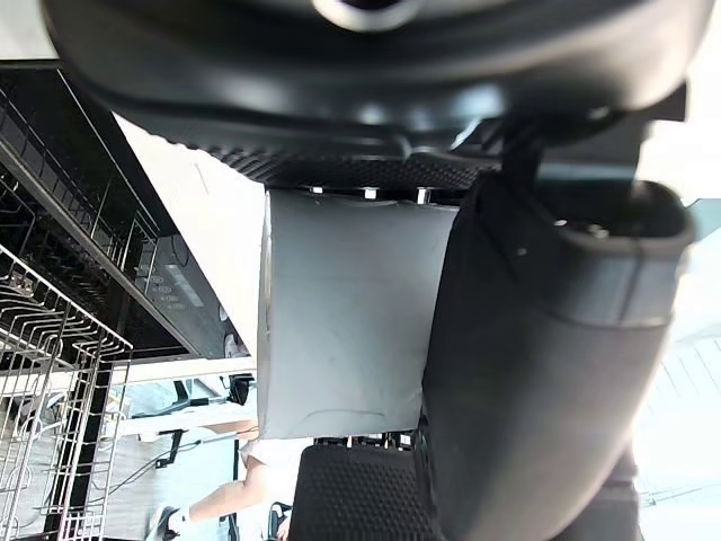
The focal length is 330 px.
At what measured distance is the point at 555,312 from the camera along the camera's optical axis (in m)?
0.046

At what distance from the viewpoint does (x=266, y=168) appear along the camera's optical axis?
71 millimetres

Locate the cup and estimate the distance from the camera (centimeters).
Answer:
(344, 315), 8.0 centimeters

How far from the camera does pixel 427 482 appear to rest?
0.078 metres

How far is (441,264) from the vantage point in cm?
8.3

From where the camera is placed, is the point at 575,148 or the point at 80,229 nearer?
the point at 575,148

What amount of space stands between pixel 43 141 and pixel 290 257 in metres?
0.311

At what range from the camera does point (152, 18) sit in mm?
37

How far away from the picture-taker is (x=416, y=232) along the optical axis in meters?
0.083

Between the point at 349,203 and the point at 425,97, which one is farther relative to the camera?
the point at 349,203

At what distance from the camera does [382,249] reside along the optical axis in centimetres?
8.1

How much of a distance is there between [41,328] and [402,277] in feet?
2.084

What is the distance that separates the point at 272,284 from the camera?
0.076 m

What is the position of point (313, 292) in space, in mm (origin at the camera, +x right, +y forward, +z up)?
(-15, 78, -1)

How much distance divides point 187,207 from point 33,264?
0.906ft

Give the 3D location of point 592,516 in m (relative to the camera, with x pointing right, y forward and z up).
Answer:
(0.044, 0.069, -0.047)

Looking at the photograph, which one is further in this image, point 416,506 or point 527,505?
point 416,506

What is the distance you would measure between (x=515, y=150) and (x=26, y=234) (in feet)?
1.647
